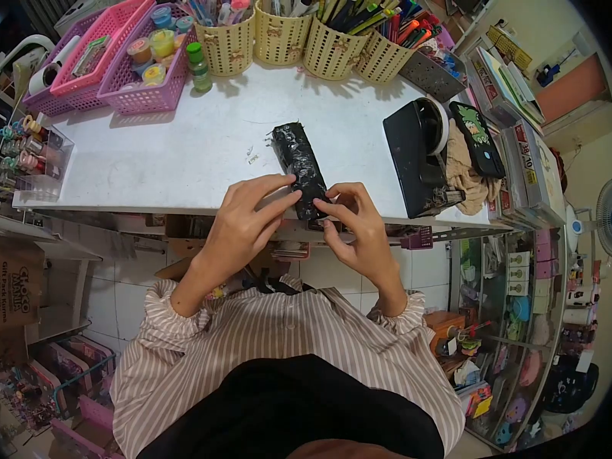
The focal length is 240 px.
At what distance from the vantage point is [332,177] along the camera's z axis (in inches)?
11.83

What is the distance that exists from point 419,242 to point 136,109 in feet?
3.050

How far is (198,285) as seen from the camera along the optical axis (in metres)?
0.254

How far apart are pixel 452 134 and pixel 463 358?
1.431 m

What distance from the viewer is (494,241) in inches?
46.01

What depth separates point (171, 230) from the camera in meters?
0.521

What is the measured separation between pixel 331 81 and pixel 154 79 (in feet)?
0.896

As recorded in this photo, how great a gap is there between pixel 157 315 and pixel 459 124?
0.589 meters

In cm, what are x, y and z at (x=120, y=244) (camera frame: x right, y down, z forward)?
(-66.4, 6.0, 65.5)

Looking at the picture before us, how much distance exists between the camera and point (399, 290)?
31.7 centimetres

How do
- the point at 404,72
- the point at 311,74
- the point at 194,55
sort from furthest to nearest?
1. the point at 404,72
2. the point at 311,74
3. the point at 194,55

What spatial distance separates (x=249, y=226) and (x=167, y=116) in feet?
0.708

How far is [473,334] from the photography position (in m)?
1.002

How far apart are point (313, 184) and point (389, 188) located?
0.120m

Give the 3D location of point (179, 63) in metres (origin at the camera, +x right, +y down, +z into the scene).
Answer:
(-0.187, -0.255, 0.254)

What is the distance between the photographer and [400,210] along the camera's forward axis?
0.316 m

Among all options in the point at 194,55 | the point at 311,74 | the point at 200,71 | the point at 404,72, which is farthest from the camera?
the point at 404,72

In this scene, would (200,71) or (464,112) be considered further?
(464,112)

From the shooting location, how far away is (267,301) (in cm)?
40.7

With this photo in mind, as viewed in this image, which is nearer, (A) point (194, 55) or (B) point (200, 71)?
(A) point (194, 55)

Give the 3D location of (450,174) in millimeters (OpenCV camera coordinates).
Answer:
(237, -87, 322)

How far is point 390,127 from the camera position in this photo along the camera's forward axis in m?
0.316
